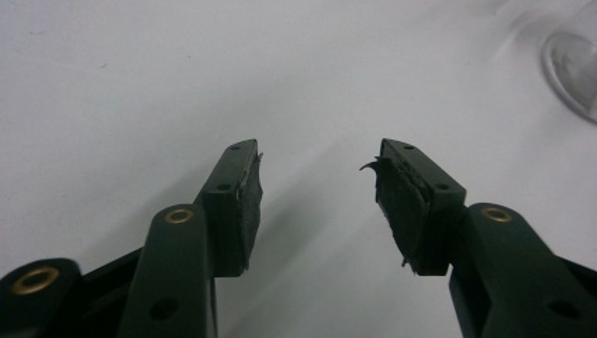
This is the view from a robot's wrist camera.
Compute the depth of the surface at [245, 185] in camera coordinates. Its depth is about 82 mm.
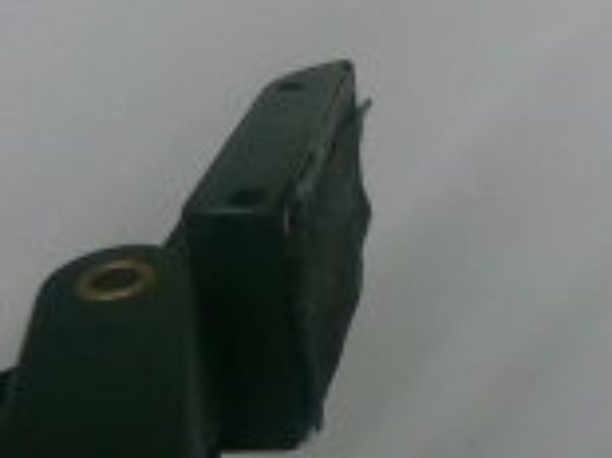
Compute the depth of the surface at [195, 148] in camera coordinates. Its depth is about 190 mm.
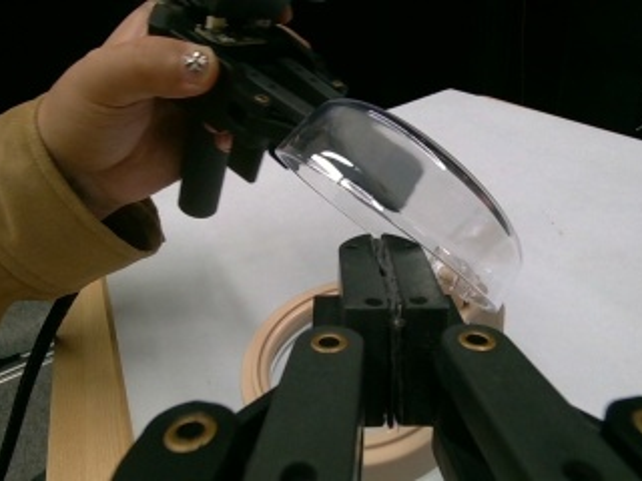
Compute the depth of the surface at [588, 115] in camera coordinates. Its depth is about 1526 mm.
